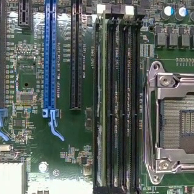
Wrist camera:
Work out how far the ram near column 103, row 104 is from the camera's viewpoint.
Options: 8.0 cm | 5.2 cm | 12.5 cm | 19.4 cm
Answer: 19.4 cm
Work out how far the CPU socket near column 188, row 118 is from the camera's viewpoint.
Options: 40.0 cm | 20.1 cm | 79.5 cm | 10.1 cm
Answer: 20.1 cm
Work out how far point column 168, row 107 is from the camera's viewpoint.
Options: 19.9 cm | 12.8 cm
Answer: 19.9 cm
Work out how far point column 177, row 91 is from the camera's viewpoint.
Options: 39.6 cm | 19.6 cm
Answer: 19.6 cm
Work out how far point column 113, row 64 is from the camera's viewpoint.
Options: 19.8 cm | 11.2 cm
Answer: 19.8 cm
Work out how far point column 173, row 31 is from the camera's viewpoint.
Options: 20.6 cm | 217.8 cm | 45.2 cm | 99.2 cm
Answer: 20.6 cm
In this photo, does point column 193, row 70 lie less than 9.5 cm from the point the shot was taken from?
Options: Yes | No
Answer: No
